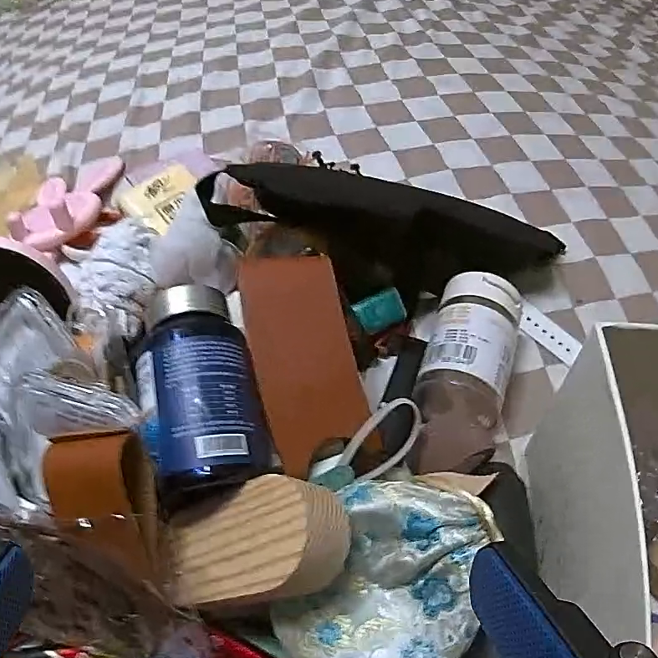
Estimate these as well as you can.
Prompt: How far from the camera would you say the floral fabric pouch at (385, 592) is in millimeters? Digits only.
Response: 191

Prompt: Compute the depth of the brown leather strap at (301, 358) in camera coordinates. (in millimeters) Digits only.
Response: 226

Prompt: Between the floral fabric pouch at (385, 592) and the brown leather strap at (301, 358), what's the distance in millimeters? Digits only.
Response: 106

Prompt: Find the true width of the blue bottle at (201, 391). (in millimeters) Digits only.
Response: 49

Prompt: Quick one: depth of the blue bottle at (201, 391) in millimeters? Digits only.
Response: 204

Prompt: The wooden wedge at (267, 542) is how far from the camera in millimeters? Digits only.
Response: 176

